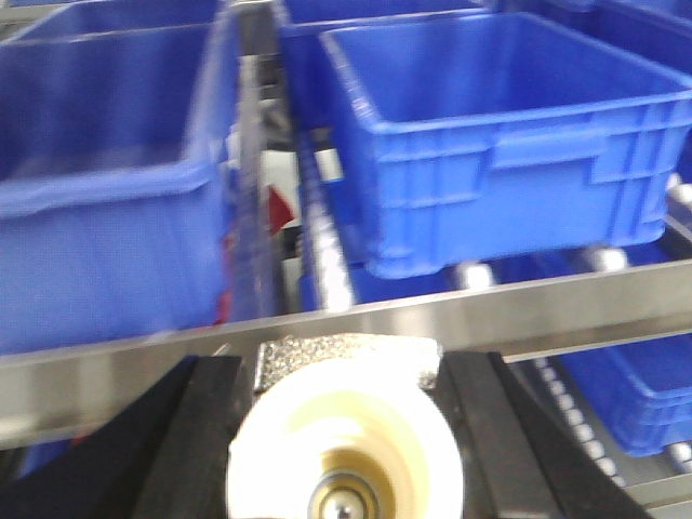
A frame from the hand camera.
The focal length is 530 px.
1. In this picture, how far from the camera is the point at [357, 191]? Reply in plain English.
It's 24.1 in away.
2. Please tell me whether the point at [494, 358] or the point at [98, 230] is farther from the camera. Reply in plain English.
The farther one is the point at [98, 230].
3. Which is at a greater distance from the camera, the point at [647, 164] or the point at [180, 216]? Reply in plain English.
It's the point at [647, 164].
